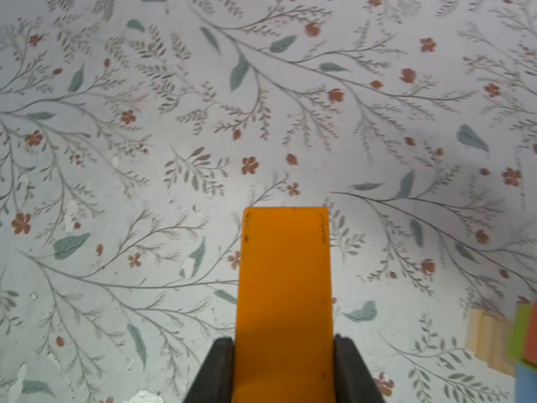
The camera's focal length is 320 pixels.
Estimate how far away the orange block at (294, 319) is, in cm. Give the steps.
Physical size: about 2.7 cm
Opposite edges: (236, 319), (331, 319)
Size in pixels = 331 - 236 = 95 px
Distance = focal length * physical size / size in pixels = 320 * 2.7 / 95 = 9.1 cm
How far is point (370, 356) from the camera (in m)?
0.25
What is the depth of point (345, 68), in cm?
31.5
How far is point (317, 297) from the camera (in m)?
0.09
